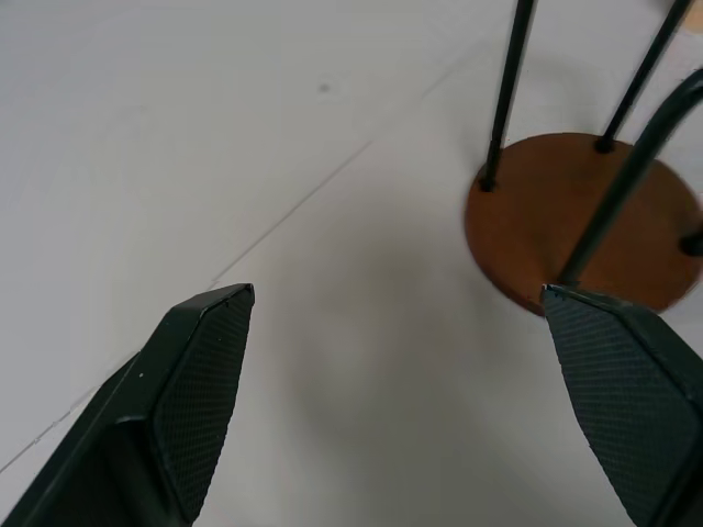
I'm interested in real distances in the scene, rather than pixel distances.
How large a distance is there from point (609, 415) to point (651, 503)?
0.015 meters

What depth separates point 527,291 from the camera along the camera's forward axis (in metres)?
0.196

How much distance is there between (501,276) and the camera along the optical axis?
203 mm

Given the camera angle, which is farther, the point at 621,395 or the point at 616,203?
the point at 616,203

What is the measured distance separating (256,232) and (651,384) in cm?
21.4

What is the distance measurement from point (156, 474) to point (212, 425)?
1.6 cm

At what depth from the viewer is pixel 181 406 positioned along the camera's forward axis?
6.5 cm

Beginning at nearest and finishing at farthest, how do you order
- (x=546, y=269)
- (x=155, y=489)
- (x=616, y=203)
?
(x=155, y=489), (x=616, y=203), (x=546, y=269)

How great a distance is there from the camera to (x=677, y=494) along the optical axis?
0.062 metres

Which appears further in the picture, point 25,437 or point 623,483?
point 25,437

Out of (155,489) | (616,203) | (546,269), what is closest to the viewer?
(155,489)

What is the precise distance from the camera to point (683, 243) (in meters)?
0.193

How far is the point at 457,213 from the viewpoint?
0.234 m

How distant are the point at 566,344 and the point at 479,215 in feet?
0.450

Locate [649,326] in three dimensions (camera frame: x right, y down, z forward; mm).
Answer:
(51, 11, 73)

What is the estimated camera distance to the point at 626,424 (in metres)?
0.072

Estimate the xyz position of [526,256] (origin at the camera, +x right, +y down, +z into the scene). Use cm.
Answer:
(8.4, -0.4, 20.6)

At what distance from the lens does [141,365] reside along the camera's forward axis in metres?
0.065

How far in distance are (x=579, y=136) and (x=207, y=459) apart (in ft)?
0.786

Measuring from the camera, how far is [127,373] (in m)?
0.064

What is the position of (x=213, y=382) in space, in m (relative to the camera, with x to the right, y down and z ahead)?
(-0.025, 0.021, 0.077)

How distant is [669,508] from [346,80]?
29.4 cm
